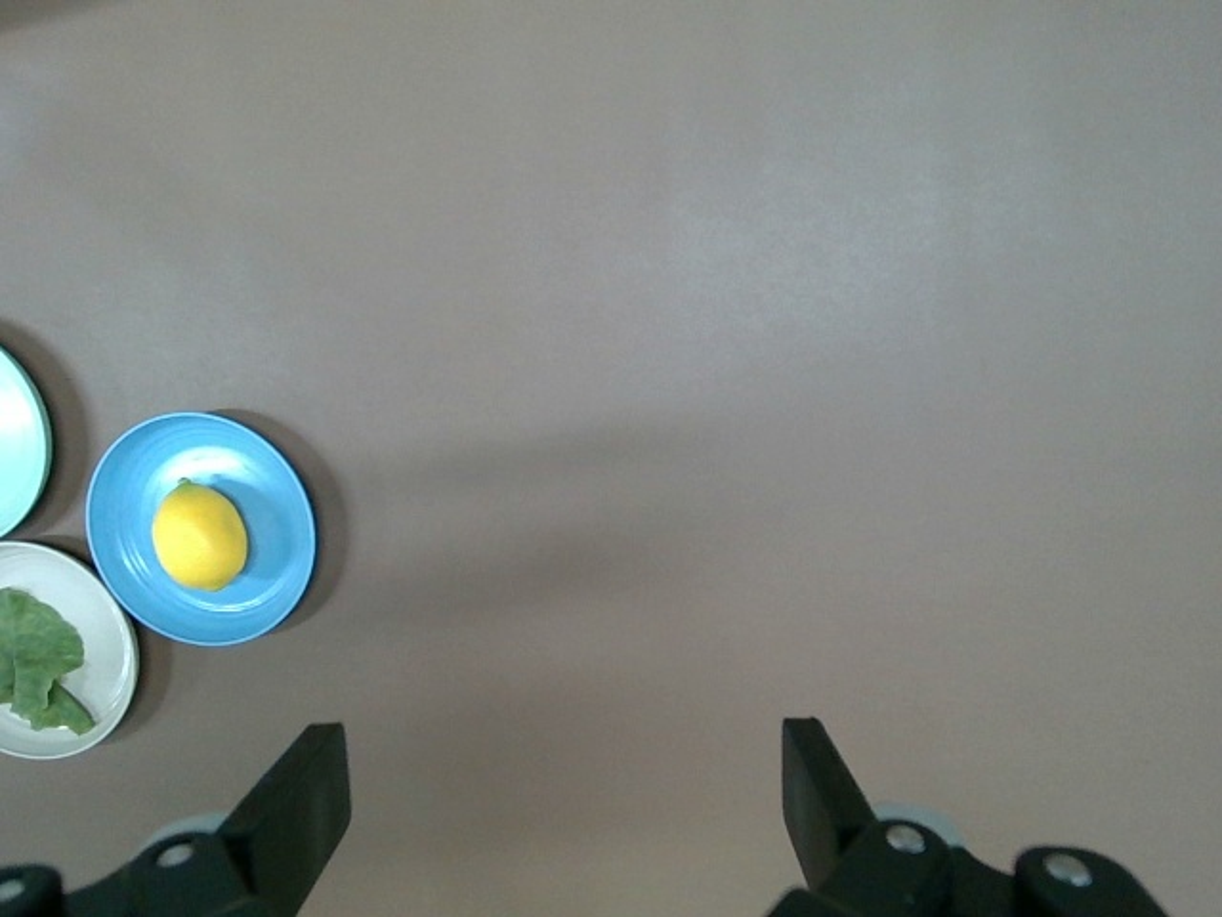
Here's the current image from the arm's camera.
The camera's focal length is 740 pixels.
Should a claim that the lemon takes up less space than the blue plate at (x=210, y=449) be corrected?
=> No.
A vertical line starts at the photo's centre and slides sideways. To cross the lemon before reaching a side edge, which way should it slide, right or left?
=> Left.
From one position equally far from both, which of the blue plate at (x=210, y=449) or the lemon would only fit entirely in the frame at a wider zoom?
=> The blue plate.
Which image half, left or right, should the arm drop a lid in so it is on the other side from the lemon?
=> Right.
